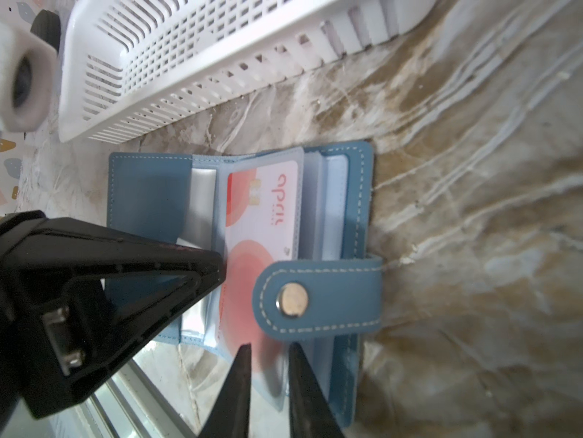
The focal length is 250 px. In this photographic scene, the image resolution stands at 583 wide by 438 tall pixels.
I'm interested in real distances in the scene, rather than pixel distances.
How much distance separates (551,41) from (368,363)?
0.366 ft

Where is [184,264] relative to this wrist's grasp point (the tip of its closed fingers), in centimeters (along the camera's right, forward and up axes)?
(-4.1, 1.9, 3.0)

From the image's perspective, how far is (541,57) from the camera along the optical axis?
0.260 ft

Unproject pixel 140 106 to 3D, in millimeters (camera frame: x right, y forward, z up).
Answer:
(-82, 124, 57)

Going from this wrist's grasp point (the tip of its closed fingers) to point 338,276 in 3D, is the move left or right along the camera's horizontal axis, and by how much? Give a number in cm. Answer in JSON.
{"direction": "right", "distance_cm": 2.4}

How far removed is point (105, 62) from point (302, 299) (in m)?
0.267

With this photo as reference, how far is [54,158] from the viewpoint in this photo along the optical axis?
1.025 feet

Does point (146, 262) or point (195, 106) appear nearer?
point (146, 262)

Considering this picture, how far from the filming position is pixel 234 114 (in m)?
0.141

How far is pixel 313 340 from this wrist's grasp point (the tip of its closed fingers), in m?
0.019

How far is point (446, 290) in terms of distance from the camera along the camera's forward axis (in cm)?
8.7

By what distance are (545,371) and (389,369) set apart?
0.041 m

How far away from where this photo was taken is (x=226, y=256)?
127 millimetres

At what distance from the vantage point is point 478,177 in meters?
0.085

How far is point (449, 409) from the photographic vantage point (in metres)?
0.085

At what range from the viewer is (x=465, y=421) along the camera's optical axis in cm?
8.2

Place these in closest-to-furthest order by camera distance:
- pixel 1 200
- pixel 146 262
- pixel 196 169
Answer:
1. pixel 146 262
2. pixel 196 169
3. pixel 1 200

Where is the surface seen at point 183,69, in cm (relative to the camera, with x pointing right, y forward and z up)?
(-4.6, 10.0, 5.9)

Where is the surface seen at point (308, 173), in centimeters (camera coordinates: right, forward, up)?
(0.6, 9.9, 1.7)

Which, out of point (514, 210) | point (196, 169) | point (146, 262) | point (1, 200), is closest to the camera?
point (514, 210)

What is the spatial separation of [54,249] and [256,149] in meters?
0.096

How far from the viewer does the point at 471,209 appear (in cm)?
8.5

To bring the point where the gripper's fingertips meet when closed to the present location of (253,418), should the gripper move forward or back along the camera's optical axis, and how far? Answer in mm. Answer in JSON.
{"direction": "forward", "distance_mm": 28}

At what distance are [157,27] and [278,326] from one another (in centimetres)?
23.3

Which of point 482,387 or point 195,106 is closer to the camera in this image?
point 482,387

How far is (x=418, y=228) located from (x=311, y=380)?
6.0cm

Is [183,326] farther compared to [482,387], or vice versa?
[183,326]
